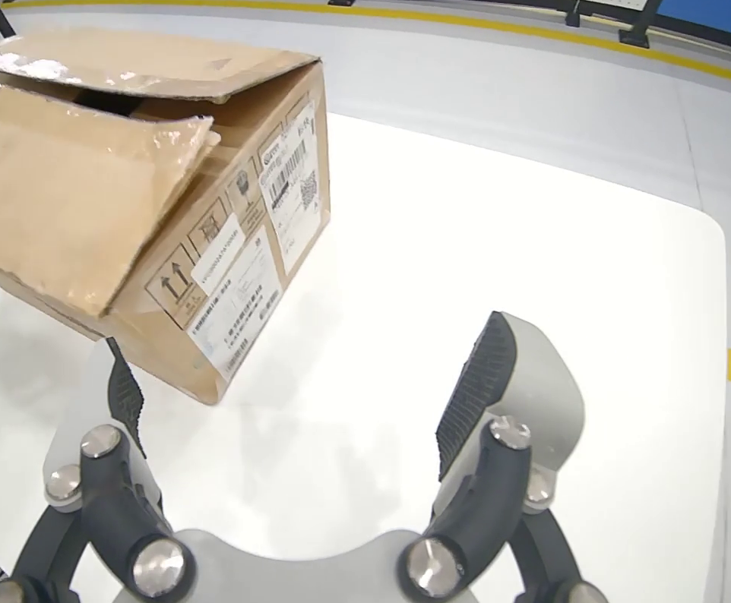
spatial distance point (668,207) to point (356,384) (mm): 399
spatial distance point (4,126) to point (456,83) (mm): 1762
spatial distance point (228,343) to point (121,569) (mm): 238
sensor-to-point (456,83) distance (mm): 1630
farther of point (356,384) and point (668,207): point (668,207)
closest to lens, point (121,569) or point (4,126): point (121,569)
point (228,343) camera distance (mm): 281
